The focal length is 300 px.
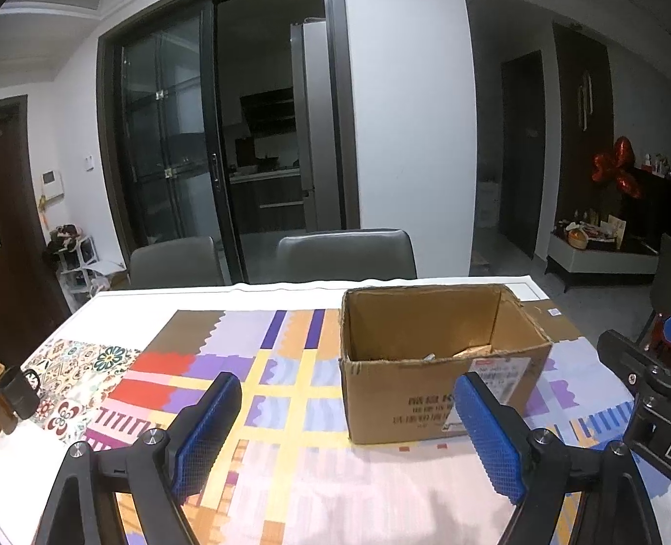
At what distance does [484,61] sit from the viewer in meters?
2.633

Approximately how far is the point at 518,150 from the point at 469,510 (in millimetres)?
3453

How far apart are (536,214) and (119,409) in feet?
10.525

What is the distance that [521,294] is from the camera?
642mm

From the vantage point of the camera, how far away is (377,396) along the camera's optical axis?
291mm

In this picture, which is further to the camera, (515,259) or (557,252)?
(515,259)

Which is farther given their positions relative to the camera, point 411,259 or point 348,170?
point 348,170

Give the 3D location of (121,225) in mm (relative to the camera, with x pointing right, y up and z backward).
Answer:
(-1413, 333, -1602)

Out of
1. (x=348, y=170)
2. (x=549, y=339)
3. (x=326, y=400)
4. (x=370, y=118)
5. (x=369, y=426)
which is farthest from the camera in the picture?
(x=348, y=170)

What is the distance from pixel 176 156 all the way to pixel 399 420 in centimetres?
180.2

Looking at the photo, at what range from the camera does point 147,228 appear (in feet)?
5.656

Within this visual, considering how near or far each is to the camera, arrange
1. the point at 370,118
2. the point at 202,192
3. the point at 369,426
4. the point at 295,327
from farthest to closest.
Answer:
the point at 202,192
the point at 370,118
the point at 295,327
the point at 369,426

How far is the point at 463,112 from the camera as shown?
1.204 metres

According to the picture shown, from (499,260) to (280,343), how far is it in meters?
2.636

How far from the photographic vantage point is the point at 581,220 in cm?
195.3

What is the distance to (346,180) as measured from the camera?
140.8cm

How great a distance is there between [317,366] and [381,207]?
1.103 metres

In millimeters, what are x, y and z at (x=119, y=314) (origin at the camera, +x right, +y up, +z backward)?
(-644, -110, -719)

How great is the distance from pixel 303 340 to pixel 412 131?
115.1cm

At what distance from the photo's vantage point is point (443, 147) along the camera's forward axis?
1292mm

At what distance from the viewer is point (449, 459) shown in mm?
302

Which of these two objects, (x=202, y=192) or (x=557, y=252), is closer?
(x=202, y=192)

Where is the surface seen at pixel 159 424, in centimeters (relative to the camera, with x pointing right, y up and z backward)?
(-28.5, -23.6, -37.4)
